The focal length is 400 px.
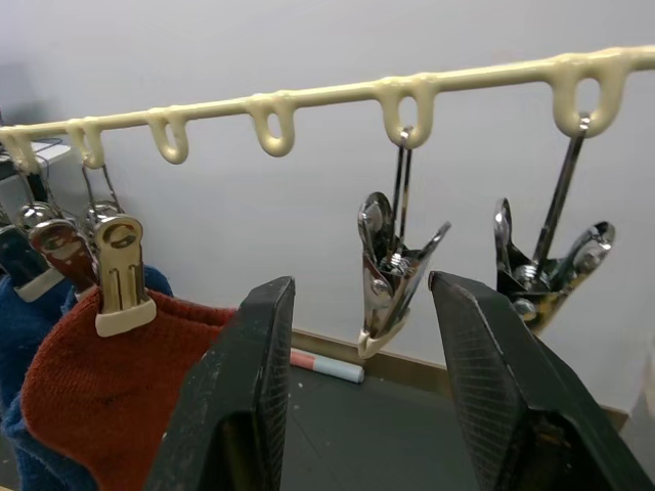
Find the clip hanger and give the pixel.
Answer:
(339, 97)

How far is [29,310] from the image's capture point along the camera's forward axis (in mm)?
187

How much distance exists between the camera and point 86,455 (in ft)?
0.529

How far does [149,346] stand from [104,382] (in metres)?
0.021

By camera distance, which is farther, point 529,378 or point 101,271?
point 101,271

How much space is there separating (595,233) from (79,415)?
0.679 ft

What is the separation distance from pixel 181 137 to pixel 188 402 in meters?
0.099

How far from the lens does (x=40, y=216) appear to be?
0.162m

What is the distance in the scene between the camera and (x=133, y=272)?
0.149 meters

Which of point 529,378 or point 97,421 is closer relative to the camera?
point 529,378

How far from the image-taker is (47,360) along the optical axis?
14.0 cm

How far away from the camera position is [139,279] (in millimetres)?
153

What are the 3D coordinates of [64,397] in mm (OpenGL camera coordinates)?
(-98, -58, -147)

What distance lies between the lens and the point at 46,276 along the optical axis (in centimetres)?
18.8

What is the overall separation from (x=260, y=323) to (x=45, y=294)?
17.1 centimetres

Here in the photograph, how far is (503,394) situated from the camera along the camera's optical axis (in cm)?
6.6

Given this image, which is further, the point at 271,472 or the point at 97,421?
the point at 97,421

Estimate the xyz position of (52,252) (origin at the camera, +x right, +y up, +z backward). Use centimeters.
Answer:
(-11.3, -0.4, -16.1)
